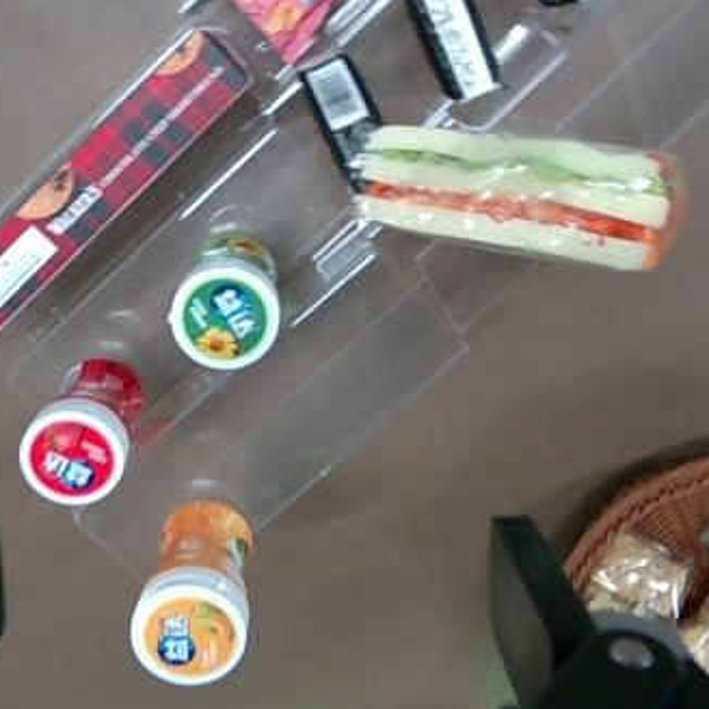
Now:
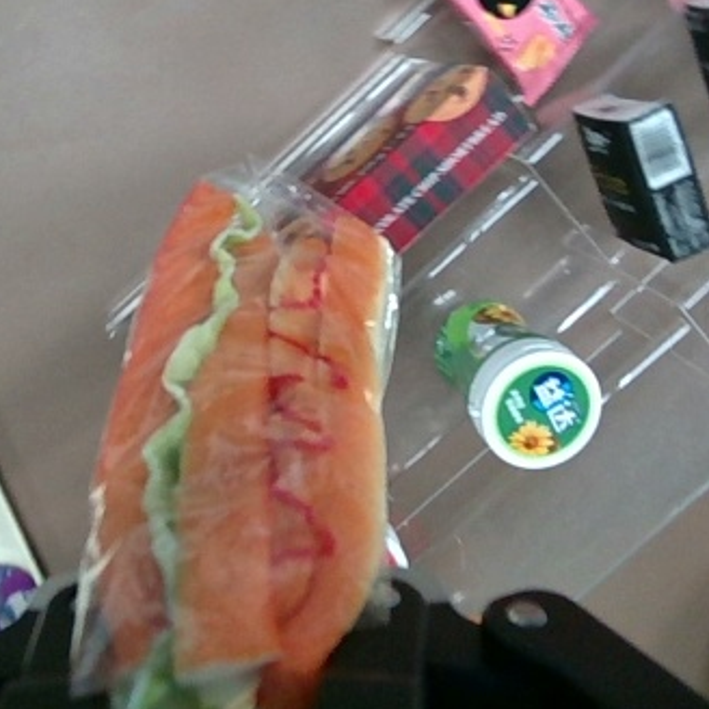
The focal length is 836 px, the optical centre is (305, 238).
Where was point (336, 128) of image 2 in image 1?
hidden
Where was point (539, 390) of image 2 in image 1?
[218, 300]
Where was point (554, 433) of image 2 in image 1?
[236, 338]
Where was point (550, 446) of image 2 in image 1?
[234, 349]
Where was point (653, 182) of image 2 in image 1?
[334, 124]
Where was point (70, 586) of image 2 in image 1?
on the gripper
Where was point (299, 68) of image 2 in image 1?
[112, 37]
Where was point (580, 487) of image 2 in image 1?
[394, 419]
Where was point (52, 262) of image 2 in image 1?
out of view
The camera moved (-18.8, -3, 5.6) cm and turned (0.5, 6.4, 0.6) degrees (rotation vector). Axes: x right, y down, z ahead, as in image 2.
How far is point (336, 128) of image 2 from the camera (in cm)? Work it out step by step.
Match in image 1: hidden, so can't triangulate
Estimated depth ~ 49.1 cm
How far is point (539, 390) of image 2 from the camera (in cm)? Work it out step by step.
Match in image 1: (218, 300)
Lens distortion: small
Corrected for the turn = (218, 300) rotated by (-0.5, -6.4, -0.6) degrees = (123, 310)
Disparity in x = 123 - 539 = -416 px
Pixels from centre = 123 - 305 = -182 px
Depth = (focal length * move right - pixels from centre * move ahead) / disparity = (836 * (-18.8) - (-182) * 5.6) / (-416) = (-15716.8 - (-1019.2)) / (-416) = -14697.6 / (-416) = 35.3 cm
